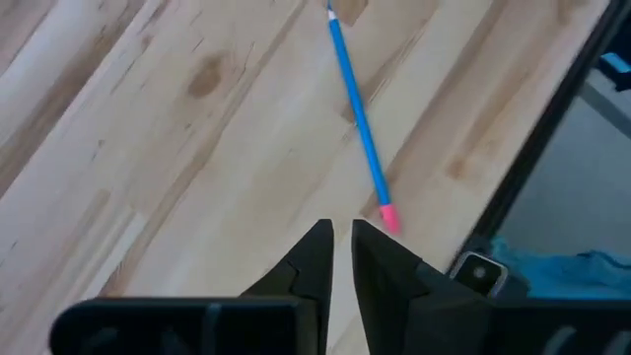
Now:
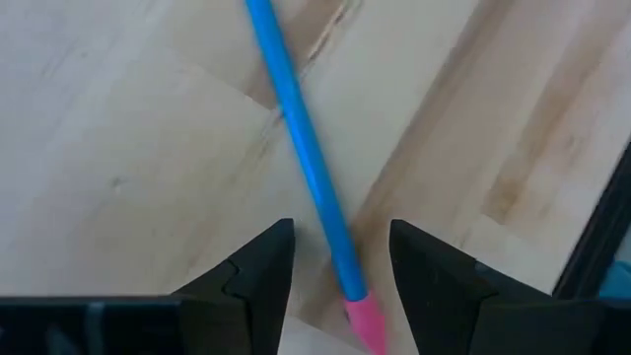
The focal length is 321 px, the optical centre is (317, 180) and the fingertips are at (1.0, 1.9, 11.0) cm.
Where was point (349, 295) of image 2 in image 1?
[383, 201]
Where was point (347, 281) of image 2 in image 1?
[382, 196]
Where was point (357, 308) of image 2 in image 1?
[386, 208]
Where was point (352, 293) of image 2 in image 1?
[384, 200]
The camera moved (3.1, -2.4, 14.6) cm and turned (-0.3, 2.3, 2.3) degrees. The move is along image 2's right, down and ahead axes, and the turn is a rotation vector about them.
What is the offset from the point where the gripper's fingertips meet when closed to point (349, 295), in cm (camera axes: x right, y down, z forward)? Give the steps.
In image 1: (383, 201)
Lens distortion: small
Without the rotation = (383, 201) rotated by (0.3, -2.3, -2.3) degrees = (370, 197)
Shift in y = 197 - 295 = -98 px
Pixels from centre = 197 - 180 = 17 px
Depth = (focal length × move down - pixels from centre × move ahead) / shift = (321 × (-2.4) - 17 × 14.6) / (-98) = (-770.4 - 248.2) / (-98) = -1018.6 / (-98) = 10.4 cm
Right of the camera = (x - centre x) × depth / focal length = (349 - 317) × 10.4 / 321 = 1.0 cm
Down from the camera = (y - centre y) × depth / focal length = (295 - 180) × 10.4 / 321 = 3.7 cm
From the fingertips = (right, down, depth) - fingertips = (1.0, 3.7, 10.4) - (1.0, 1.9, 11.0) = (0.0, 1.8, -0.6) cm
Between the fingers? maybe
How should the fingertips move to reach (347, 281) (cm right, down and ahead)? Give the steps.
In image 1: (382, 196)
Lens distortion: small
Without the rotation = (382, 196) rotated by (0.3, -2.3, -2.3) degrees = (369, 192)
Shift in y = 192 - 281 = -89 px
Pixels from centre = 192 - 180 = 12 px
Depth = (focal length × move down - pixels from centre × move ahead) / shift = (321 × (-2.4) - 12 × 14.6) / (-89) = (-770.4 - 175.2) / (-89) = -945.6 / (-89) = 10.6 cm
Right of the camera = (x - centre x) × depth / focal length = (347 - 317) × 10.6 / 321 = 1.0 cm
Down from the camera = (y - centre y) × depth / focal length = (281 - 180) × 10.6 / 321 = 3.3 cm
From the fingertips = (right, down, depth) - fingertips = (1.0, 3.3, 10.6) - (1.0, 1.9, 11.0) = (0.0, 1.4, -0.4) cm
Between the fingers? maybe
